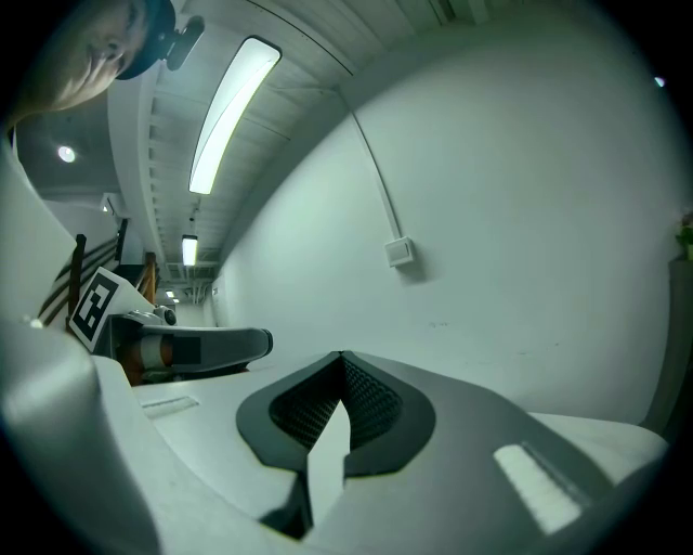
When pixel <478, 244> and pixel <218, 178> are compared by camera distance, the farther is pixel <218, 178>.
Pixel <219, 223> sits deeper in the scene than pixel <251, 344>, by one hundred eighty-six centimetres.
The distance separating pixel <466, 372> and pixel <251, 344> is roughly sixty centimetres.
